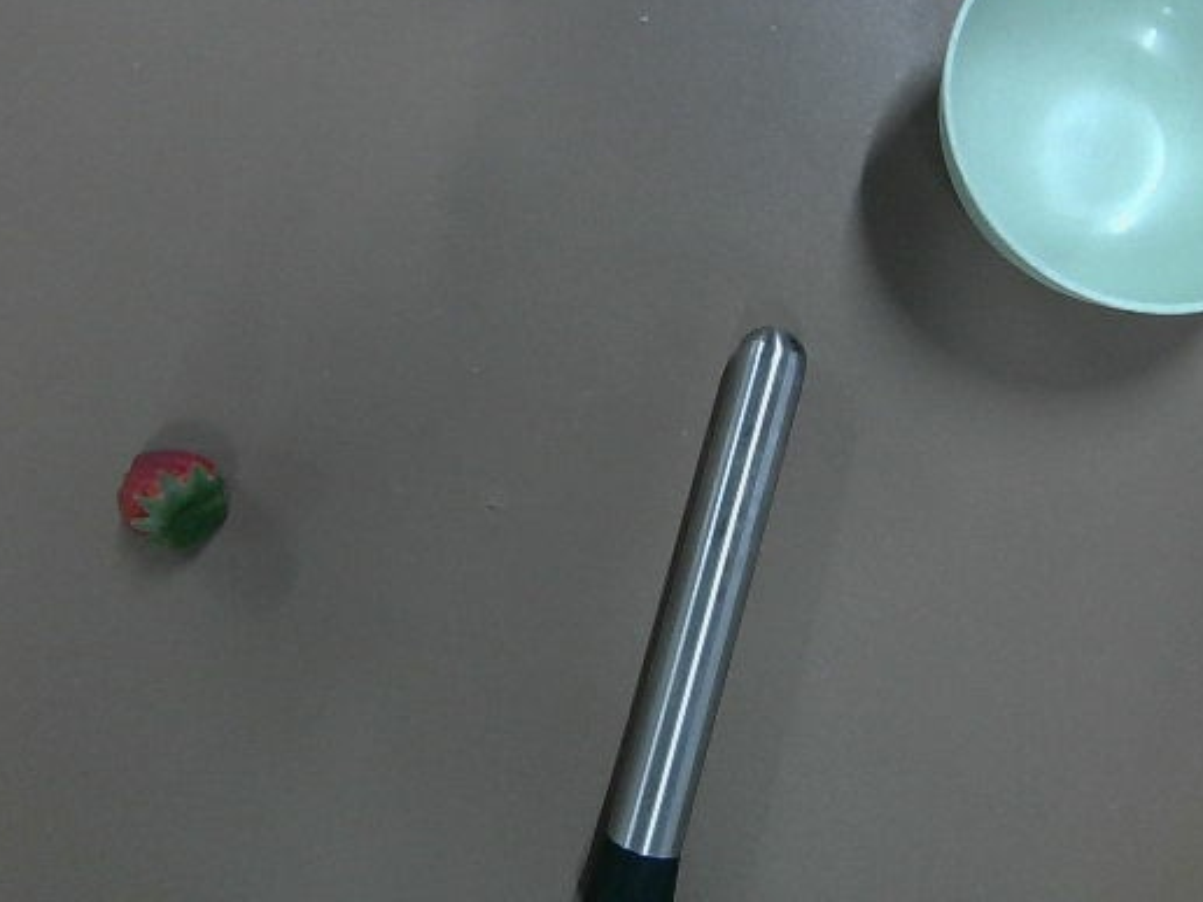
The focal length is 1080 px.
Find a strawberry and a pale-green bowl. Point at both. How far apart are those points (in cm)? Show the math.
Strawberry: at (171, 495), depth: about 34.1 cm
Pale-green bowl: at (1155, 87), depth: about 37.6 cm
Gap across the image: about 35.4 cm
Depth gap = 37.6 - 34.1 = 3.5 cm
Distance = sqrt(gap across the image^2 + depth gap^2) = sqrt(35.4^2 + 3.5^2) = 35.6 cm
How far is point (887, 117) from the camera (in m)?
0.39
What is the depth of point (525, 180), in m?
0.38
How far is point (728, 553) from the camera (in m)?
0.35
